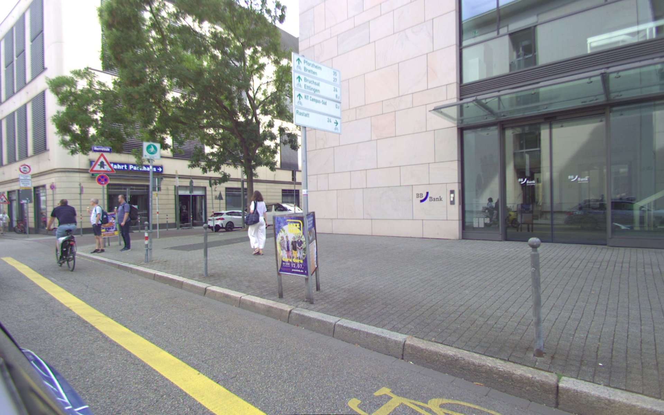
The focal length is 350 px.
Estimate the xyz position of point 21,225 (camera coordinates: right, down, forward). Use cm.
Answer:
(-2326, 141, 2631)

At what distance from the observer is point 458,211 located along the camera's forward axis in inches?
411

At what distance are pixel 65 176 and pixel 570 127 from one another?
33675 millimetres

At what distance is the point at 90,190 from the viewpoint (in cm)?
2346

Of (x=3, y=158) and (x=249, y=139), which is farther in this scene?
(x=3, y=158)

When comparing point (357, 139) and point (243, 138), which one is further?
point (243, 138)

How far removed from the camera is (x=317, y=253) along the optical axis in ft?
17.7

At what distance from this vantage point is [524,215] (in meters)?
16.0

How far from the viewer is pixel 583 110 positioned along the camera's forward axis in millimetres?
8612

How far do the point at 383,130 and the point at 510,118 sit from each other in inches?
159

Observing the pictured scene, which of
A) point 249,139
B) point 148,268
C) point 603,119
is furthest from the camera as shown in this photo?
point 249,139

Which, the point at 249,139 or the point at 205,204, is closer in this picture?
the point at 249,139

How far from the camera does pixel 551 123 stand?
9.15 m

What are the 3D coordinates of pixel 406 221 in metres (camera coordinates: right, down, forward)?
(2.69, 0.48, 11.58)

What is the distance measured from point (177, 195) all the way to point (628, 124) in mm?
30843

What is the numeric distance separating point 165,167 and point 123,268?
68.4 ft

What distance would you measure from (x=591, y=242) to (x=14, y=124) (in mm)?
39105

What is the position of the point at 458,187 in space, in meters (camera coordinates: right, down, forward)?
(3.97, -0.54, 10.39)

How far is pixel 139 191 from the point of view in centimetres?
2617

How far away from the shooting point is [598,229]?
8.62 meters

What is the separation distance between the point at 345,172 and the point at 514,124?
231 inches

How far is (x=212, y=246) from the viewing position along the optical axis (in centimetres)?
1143

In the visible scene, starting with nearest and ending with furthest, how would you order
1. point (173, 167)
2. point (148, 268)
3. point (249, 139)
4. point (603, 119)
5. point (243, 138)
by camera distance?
1. point (148, 268)
2. point (603, 119)
3. point (249, 139)
4. point (243, 138)
5. point (173, 167)
